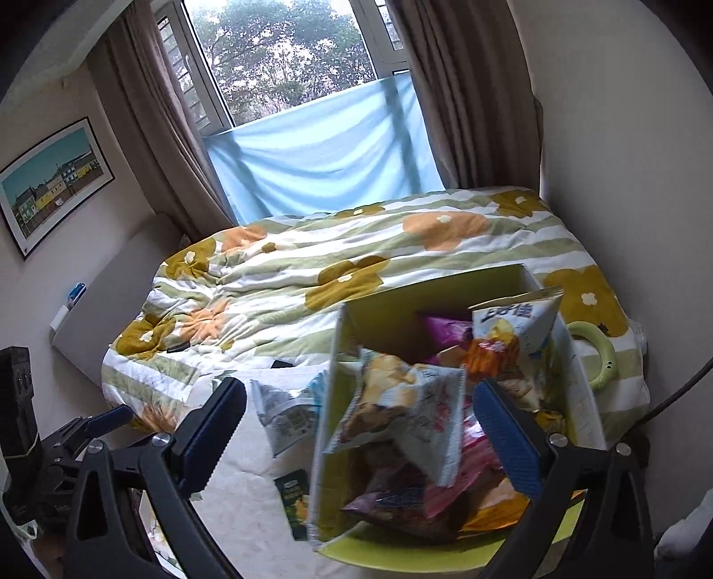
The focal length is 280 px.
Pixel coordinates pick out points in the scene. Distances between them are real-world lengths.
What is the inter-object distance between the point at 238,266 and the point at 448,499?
1.155 meters

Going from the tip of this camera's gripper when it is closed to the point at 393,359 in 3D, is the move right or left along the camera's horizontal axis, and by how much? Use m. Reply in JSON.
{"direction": "right", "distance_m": 0.030}

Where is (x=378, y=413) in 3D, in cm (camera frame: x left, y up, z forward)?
(-1.5, -8.0, 18.6)

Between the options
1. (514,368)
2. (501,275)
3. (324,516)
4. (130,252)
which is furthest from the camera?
(130,252)

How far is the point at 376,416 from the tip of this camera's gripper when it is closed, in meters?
0.075

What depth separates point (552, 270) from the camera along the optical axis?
61.5 cm

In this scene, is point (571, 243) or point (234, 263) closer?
point (571, 243)

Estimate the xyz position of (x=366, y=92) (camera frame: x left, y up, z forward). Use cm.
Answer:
(-4.3, 100.7, 101.6)

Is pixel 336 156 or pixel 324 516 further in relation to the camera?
pixel 336 156

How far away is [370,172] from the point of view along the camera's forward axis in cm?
130.9

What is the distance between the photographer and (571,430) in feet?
0.589

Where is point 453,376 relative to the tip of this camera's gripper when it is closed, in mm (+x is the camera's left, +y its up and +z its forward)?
(-85, -28, 96)

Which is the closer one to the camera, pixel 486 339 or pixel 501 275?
pixel 486 339

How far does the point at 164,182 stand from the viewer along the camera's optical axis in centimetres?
115.7

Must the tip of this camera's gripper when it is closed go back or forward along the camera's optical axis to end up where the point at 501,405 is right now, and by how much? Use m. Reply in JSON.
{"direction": "back", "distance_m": 0.040}

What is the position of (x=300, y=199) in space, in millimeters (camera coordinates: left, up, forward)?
(320, 587, 1440)

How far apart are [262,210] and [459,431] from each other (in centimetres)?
160.4

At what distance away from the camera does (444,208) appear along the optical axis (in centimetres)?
99.0

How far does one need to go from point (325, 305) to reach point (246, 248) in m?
0.609

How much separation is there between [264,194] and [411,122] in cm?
90.5

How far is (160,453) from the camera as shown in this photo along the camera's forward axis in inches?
2.31

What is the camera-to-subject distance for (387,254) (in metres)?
0.871

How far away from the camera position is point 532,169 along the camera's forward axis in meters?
0.985

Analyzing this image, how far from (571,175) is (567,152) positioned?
3.80 inches

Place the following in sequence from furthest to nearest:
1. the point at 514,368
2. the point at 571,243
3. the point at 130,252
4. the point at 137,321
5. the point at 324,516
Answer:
the point at 130,252
the point at 137,321
the point at 571,243
the point at 514,368
the point at 324,516

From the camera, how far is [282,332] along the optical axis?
0.789 meters

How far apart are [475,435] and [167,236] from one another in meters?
1.724
